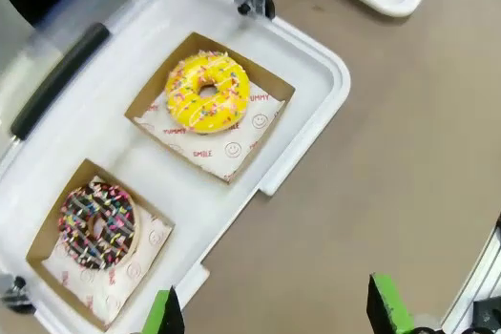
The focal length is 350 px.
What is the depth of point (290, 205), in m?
0.372
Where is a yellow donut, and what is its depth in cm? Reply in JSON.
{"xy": [205, 114], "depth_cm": 34.9}
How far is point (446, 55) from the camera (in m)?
0.413
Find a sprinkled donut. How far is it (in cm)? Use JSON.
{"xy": [96, 205], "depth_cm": 32.5}
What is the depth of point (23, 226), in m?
0.354
